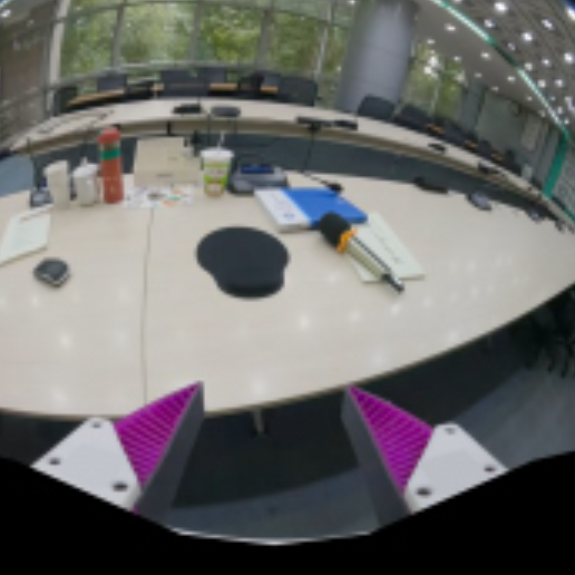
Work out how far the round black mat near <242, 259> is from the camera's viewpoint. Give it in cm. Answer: about 63.5 centimetres
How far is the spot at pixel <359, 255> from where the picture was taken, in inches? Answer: about 27.2 inches
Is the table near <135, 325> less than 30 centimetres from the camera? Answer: no
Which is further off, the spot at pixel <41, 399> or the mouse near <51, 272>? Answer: the mouse near <51, 272>
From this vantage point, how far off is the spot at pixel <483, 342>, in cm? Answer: about 167.4 centimetres
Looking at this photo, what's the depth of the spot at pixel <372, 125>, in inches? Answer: about 97.4 inches
